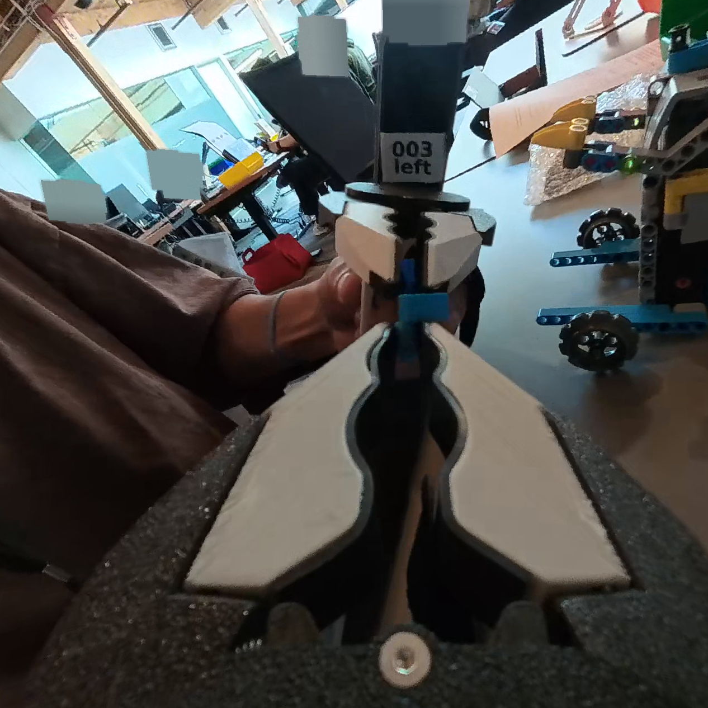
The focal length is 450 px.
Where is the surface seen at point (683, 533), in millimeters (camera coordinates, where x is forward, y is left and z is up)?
(62, -52, -28)

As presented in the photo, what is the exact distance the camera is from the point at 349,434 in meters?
0.090

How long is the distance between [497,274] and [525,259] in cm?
2.8

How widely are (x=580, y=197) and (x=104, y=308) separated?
436mm

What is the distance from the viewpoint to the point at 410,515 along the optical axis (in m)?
0.243

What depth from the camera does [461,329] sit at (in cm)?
28.0

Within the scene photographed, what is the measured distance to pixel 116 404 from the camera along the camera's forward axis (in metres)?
0.356

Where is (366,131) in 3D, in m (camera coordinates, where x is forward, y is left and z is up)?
(1.379, -0.062, 0.662)

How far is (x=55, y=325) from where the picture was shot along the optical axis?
0.352 metres

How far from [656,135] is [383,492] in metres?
0.216

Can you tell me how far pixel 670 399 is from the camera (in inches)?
7.88

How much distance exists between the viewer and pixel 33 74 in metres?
5.623

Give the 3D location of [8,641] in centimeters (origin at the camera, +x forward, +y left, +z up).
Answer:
(25.9, 17.6, -15.2)

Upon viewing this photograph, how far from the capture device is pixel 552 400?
0.245 metres

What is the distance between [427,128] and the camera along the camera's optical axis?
0.857 feet
